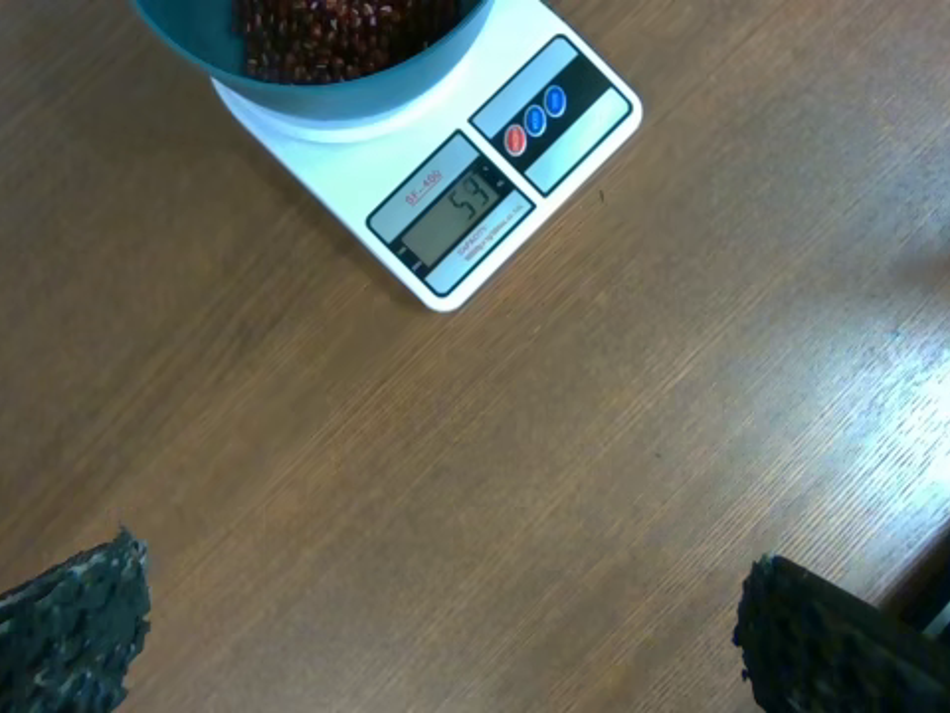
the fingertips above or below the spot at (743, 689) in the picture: Above.
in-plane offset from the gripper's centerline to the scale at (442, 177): Left 0.006 m and up 0.011 m.
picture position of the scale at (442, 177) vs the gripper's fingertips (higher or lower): Higher.
